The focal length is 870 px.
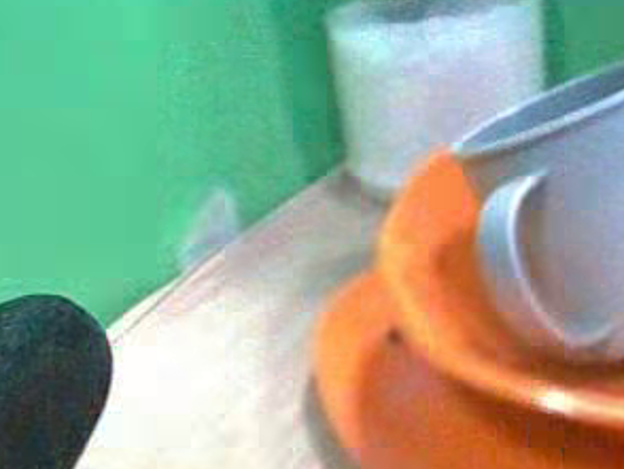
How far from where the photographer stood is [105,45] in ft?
1.22

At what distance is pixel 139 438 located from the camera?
1.042 feet

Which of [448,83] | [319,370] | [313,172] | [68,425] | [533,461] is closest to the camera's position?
[68,425]

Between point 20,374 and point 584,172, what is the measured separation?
0.660ft

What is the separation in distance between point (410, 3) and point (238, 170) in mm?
118

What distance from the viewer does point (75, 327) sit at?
3.61 inches

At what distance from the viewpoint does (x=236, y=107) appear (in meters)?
0.44

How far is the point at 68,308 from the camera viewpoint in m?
0.09

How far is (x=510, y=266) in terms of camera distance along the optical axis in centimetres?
23.9

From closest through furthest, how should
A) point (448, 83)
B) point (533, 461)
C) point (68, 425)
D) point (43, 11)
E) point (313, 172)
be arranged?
point (68, 425) → point (533, 461) → point (43, 11) → point (448, 83) → point (313, 172)

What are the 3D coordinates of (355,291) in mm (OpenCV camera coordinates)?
(17, 23, 338)

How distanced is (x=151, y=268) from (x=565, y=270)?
0.21 meters

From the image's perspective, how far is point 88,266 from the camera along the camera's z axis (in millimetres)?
382

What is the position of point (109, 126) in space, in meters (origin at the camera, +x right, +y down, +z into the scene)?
(-0.089, -0.047, 0.380)

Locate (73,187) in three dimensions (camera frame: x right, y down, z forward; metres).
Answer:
(-0.102, -0.020, 0.370)

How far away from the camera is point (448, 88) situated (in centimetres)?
41.8

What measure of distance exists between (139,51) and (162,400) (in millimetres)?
155

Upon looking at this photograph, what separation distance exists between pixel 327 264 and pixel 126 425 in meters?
0.13

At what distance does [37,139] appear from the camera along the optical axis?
1.158 feet

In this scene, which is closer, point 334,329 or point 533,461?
point 533,461

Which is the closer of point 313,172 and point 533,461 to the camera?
point 533,461

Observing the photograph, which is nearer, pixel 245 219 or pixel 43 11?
pixel 43 11

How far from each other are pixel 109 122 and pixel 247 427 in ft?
0.50
